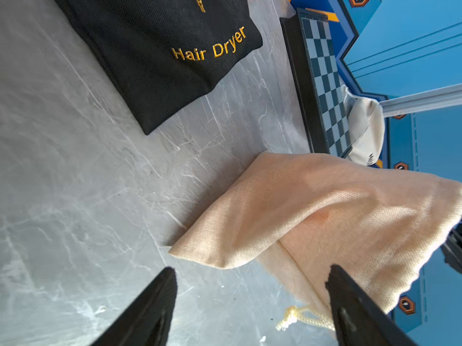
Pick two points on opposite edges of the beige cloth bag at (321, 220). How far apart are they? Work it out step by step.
Actual size ≈ 18.2 cm
Endpoints: (232, 185), (425, 262)
Size in pixels = √((425 - 232)² + (262 - 185)²) = 208 px
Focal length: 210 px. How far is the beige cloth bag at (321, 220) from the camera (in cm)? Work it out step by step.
Distance from the camera = focal length · actual size / size in pixels = 210 · 18.2 / 208 = 18.4 cm
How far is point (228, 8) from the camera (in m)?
0.22
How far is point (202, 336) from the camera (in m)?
0.25
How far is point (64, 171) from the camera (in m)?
0.17
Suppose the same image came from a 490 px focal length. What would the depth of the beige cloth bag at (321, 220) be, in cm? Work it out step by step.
Distance from the camera = focal length · actual size / size in pixels = 490 · 18.2 / 208 = 42.9 cm
